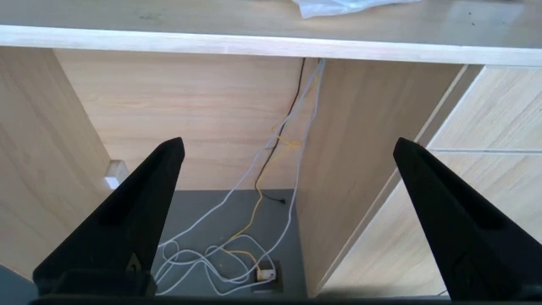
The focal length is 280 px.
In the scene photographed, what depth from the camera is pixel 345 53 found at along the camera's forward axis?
0.24m

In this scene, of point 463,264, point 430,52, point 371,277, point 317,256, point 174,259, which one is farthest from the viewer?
point 174,259

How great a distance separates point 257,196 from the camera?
119.6 cm

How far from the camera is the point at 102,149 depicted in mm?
962

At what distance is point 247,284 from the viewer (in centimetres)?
99.4

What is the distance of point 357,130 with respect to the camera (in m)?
0.57

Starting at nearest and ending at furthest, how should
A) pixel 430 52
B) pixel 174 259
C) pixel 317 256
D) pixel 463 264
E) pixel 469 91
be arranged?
pixel 463 264, pixel 430 52, pixel 469 91, pixel 317 256, pixel 174 259

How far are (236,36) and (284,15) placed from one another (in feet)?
0.19

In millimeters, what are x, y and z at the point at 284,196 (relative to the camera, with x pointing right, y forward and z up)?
(51, 1207, -157)

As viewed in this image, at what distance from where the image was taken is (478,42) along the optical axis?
0.25m

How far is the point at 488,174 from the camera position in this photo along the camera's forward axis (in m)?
0.40

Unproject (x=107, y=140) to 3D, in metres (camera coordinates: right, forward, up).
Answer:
(-0.566, 0.966, 0.069)

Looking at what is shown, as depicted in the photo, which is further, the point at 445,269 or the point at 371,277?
the point at 371,277

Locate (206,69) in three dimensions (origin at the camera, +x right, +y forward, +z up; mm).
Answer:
(-187, 788, 252)

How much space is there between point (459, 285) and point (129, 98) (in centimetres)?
93.0

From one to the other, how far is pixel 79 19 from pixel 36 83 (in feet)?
2.01

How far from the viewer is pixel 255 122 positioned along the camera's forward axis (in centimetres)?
94.1

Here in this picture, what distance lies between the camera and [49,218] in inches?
27.83

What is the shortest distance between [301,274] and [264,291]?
5.68 inches

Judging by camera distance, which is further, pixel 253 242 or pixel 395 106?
pixel 253 242

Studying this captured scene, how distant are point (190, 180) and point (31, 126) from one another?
1.894 feet

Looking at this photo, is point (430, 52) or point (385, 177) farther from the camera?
point (385, 177)

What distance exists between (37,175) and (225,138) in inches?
20.51
